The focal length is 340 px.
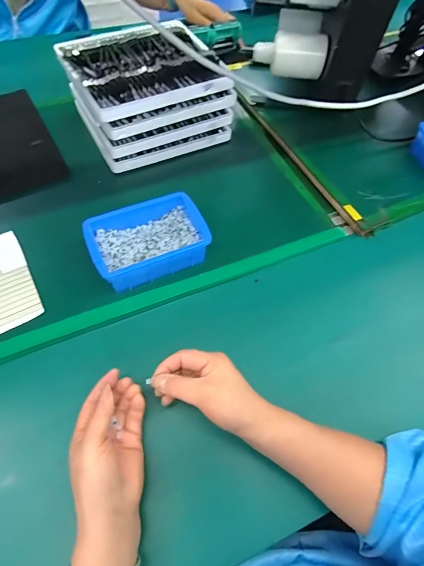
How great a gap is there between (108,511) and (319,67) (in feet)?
2.402

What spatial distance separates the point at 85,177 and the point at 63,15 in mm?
639

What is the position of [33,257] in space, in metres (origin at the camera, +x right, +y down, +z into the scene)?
(-0.244, -0.035, 0.458)

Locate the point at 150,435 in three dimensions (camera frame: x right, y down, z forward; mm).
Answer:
(-74, 184, 405)

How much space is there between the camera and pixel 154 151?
567 mm

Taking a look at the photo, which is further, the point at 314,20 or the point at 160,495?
the point at 314,20

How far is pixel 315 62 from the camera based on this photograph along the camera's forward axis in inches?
23.92

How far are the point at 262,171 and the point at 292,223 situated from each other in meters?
0.111

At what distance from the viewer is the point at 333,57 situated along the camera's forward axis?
0.588 m

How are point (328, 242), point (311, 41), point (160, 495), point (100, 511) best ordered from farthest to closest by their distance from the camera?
point (311, 41)
point (328, 242)
point (160, 495)
point (100, 511)

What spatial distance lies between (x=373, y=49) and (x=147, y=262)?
1.752 feet

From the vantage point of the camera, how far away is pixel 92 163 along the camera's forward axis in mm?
558

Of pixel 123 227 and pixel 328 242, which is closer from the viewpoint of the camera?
pixel 123 227

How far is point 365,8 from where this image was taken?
0.519 m

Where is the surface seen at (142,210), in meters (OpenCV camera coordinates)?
(-0.098, -0.102, 0.474)

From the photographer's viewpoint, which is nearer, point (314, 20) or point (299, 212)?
point (299, 212)

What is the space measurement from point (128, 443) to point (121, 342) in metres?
0.179

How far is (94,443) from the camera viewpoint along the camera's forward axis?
308mm

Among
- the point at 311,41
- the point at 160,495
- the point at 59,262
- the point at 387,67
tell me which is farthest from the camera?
the point at 387,67

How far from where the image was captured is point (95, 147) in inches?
22.70

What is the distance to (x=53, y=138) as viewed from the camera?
590 millimetres

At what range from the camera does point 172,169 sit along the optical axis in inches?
23.42

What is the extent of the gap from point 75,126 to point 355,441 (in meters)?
0.644
